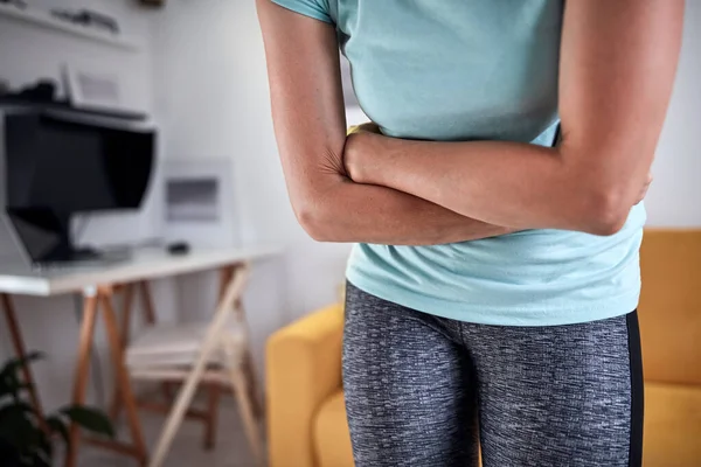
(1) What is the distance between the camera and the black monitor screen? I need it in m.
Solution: Looks like 2.81 meters.
